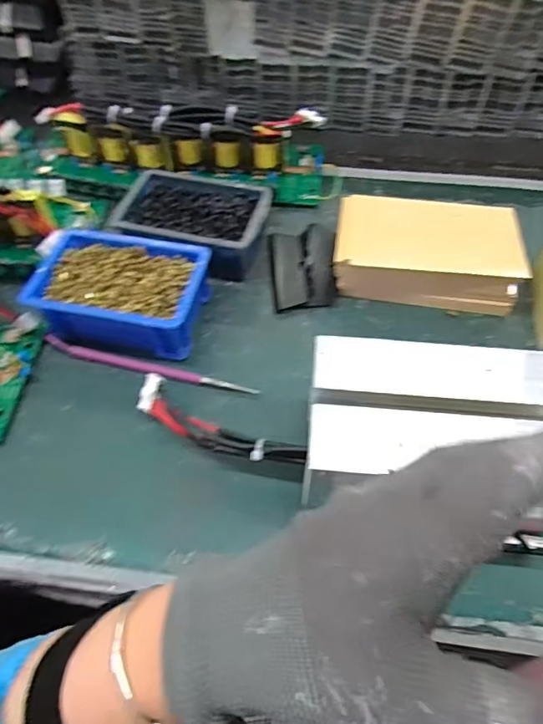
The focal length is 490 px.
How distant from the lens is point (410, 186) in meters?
0.588

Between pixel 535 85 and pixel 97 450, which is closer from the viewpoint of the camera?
pixel 97 450

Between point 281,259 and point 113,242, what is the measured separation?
16.7 cm

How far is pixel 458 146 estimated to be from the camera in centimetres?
64.6

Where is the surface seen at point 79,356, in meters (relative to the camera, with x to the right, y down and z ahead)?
(-0.175, -0.005, 0.445)

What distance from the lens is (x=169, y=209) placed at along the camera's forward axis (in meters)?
0.512

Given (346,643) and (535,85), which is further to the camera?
(535,85)

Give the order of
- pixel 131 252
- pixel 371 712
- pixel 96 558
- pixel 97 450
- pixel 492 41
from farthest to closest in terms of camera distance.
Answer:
pixel 492 41 > pixel 131 252 > pixel 97 450 > pixel 96 558 > pixel 371 712

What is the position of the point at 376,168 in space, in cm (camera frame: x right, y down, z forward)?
(13.2, -24.3, 61.2)

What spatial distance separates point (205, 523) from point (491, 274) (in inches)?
13.08

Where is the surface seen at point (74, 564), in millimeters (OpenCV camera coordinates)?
(-140, 144, 346)

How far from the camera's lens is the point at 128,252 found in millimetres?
462

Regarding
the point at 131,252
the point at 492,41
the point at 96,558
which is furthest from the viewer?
the point at 492,41

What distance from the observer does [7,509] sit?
0.370 meters

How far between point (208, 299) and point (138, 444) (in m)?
0.163

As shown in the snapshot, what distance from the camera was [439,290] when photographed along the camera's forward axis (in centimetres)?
46.3

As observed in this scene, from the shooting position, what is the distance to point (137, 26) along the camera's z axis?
1.991 feet

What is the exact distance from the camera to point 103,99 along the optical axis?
27.88 inches

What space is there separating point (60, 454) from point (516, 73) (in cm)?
64.6

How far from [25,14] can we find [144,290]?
1.653 ft

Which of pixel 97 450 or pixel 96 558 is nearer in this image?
pixel 96 558

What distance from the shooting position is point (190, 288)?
426 mm

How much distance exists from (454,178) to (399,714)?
0.591 metres
